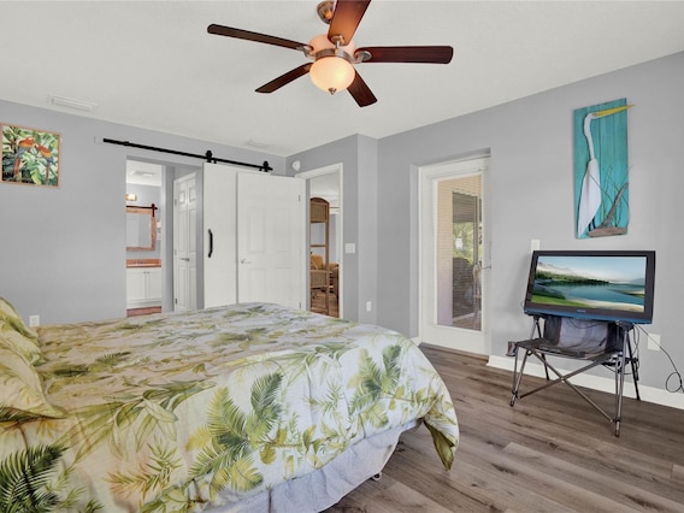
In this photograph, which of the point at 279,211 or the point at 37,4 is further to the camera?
the point at 279,211

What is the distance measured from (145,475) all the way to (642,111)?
3.61 meters

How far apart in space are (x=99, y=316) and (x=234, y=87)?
8.90 feet

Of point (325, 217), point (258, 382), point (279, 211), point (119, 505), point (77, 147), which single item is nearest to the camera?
point (119, 505)

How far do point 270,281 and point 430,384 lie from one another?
342cm

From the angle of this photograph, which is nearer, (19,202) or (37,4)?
(37,4)

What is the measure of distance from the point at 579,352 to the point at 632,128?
1716mm

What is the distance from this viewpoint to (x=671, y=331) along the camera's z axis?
2598 mm

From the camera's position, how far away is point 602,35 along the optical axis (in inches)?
93.8

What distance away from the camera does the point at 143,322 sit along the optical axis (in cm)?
224

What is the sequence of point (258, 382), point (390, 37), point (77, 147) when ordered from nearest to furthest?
point (258, 382)
point (390, 37)
point (77, 147)

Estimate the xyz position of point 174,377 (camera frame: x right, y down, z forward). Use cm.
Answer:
(-56, 41, 129)

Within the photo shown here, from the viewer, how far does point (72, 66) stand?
9.58 feet

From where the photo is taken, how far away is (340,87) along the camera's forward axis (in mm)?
2162

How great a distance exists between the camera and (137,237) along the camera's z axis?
25.8 feet

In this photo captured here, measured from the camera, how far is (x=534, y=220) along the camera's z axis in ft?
10.8

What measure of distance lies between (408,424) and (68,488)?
1.35 meters

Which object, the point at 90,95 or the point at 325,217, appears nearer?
the point at 90,95

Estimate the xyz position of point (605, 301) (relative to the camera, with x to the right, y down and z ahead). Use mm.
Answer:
(1852, 317, 2611)

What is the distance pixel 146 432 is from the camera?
108 cm

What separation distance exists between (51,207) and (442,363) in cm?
409

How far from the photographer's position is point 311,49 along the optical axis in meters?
2.12

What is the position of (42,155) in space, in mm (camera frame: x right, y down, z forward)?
(-2841, -958, 3720)
